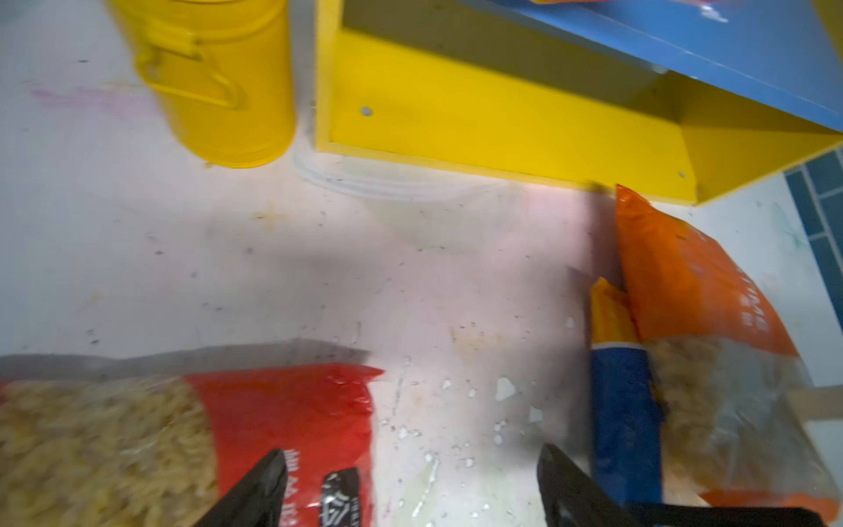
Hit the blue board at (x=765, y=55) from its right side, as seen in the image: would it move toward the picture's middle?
Yes
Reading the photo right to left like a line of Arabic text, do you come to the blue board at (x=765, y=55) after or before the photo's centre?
Before
